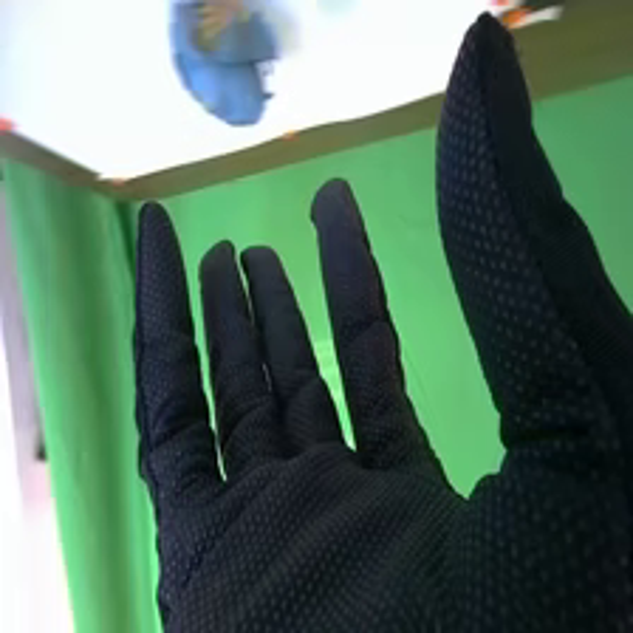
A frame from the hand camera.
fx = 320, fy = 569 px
(1) depth from camera for the surface at 21,247
Report lengths in meters.
Solution: 0.687 m
(2) depth from camera for the surface at 108,272
Report lengths in meters.
Solution: 0.787 m
(3) Estimate how far from the lens the surface at 60,320 is. Report lengths in meters.
Solution: 0.724 m
(4) Looking at this photo, what's the depth of the surface at 38,269? Report lengths in meters.
Solution: 0.700 m
(5) Determine whether the surface at 131,210 is located at a distance greater than 0.5 m from the camera.
Solution: Yes
(6) Can you measure the surface at 131,210 to the surface at 21,247? Report lengths in meters.
Solution: 0.220 m
